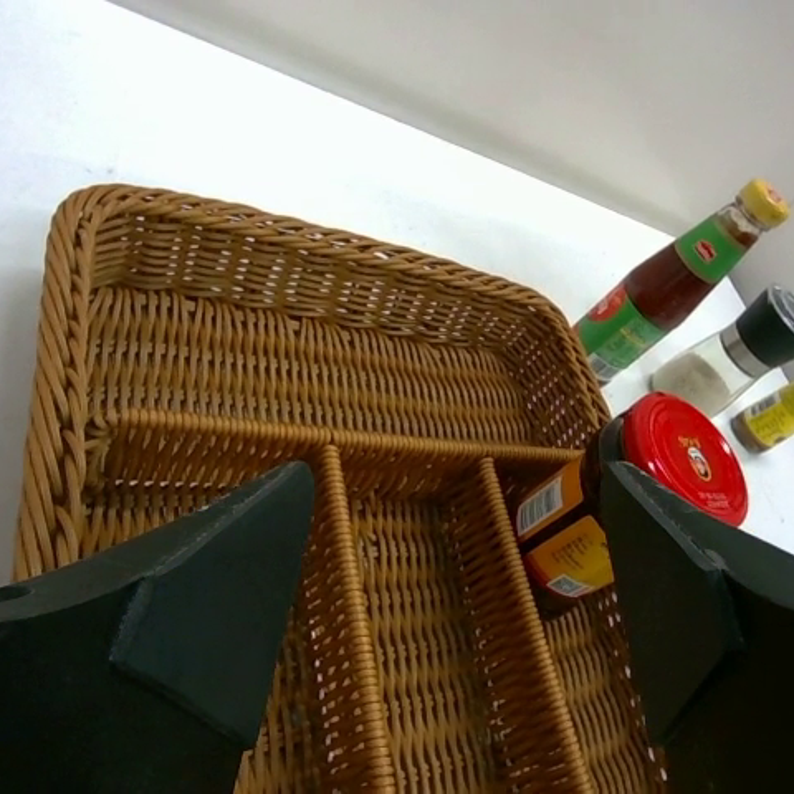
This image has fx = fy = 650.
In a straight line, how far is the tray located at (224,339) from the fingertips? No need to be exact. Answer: About 23 cm straight-line.
